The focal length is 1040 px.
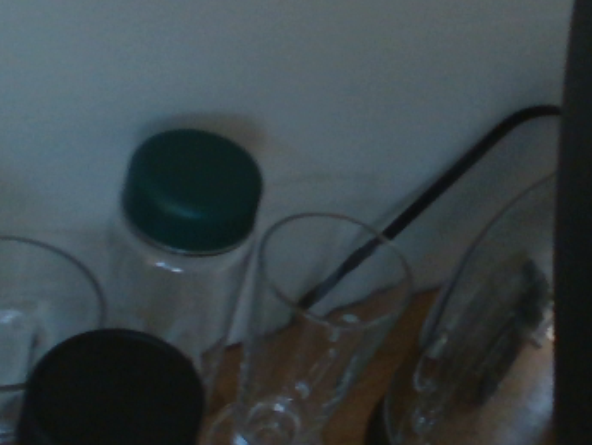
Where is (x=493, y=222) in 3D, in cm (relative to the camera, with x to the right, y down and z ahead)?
(9.7, 0.0, 51.1)

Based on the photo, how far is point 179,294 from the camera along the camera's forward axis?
0.45 meters

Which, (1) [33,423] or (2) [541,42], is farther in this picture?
(2) [541,42]

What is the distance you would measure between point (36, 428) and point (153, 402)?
0.04 meters

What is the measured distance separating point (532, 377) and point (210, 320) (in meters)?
0.16

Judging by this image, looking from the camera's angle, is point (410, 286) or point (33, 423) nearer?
point (33, 423)

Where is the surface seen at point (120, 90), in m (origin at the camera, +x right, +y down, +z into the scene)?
(-0.074, -0.056, 0.441)

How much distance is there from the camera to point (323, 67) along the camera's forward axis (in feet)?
1.62

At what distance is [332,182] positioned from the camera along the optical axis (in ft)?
1.85

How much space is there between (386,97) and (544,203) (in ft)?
0.34

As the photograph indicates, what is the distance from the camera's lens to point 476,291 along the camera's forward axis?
1.676 feet

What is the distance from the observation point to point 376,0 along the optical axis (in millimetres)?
478

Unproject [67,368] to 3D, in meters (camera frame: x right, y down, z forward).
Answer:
(-0.084, 0.054, 0.385)

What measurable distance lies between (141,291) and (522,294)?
0.584 ft

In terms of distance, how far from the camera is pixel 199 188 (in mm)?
427

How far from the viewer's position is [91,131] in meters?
0.45

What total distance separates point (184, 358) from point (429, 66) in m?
0.22

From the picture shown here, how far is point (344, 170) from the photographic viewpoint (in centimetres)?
56.3

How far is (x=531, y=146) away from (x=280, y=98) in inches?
8.31

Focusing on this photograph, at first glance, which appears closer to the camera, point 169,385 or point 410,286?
point 169,385

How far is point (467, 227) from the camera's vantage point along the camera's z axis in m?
0.68
